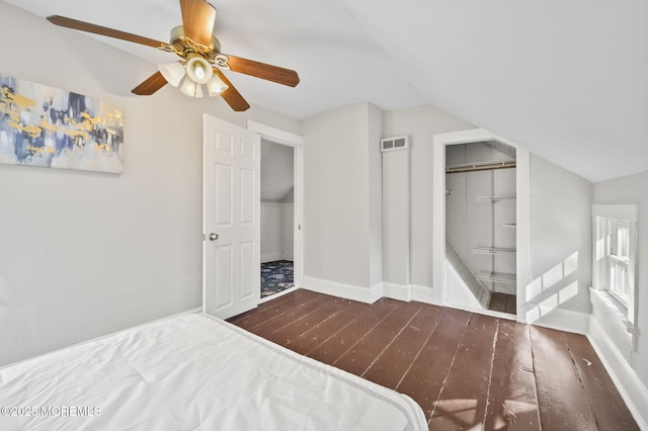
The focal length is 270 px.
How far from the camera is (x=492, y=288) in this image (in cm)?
384

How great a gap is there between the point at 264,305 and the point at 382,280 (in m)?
1.53

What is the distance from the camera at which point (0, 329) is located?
170cm

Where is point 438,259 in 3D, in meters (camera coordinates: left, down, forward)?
(-1.36, 0.52, 3.14)

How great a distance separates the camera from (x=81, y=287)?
6.63ft

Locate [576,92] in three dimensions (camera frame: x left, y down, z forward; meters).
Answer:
(-0.89, -0.44, 0.94)

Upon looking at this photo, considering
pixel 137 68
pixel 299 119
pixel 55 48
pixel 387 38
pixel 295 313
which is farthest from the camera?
pixel 299 119

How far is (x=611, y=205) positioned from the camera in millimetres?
1913

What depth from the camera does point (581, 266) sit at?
8.06 feet

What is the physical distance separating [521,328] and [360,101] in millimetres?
2950

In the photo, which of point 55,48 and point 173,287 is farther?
point 173,287

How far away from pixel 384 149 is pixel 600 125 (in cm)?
244

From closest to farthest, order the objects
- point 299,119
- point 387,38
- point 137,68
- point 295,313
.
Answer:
point 387,38 → point 137,68 → point 295,313 → point 299,119

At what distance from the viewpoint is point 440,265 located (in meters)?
3.13

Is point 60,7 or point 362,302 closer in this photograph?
point 60,7

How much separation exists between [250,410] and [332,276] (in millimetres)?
2800

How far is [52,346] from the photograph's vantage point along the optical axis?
1.89m

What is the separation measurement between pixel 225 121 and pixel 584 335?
3.95 metres

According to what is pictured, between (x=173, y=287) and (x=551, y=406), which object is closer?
(x=551, y=406)

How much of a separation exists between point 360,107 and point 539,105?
7.52 feet

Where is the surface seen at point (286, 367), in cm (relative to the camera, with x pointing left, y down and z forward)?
(15, 59, 104)

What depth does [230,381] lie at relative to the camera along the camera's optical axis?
94 cm

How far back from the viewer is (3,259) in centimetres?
171
